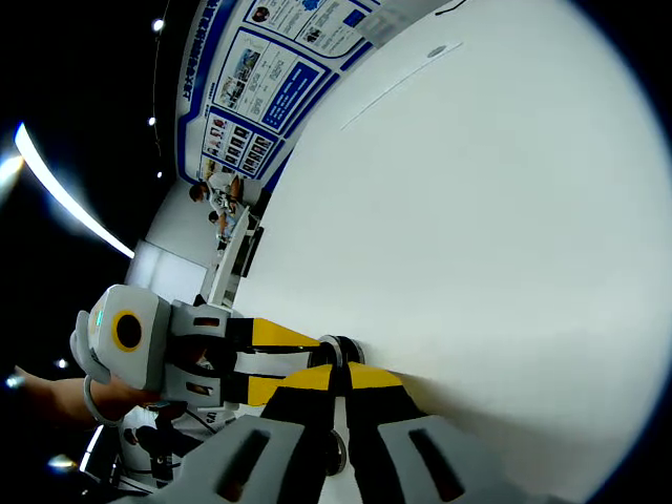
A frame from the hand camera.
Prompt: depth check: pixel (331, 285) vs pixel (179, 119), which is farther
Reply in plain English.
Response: pixel (179, 119)

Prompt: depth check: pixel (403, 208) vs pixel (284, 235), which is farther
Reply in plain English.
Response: pixel (284, 235)

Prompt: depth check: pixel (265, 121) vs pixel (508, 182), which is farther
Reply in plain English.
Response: pixel (265, 121)

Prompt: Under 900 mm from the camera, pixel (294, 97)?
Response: no

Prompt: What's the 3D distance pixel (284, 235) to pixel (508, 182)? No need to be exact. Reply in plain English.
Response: approx 366 mm

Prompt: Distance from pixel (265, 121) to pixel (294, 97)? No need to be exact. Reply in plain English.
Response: Somewhere around 544 mm.

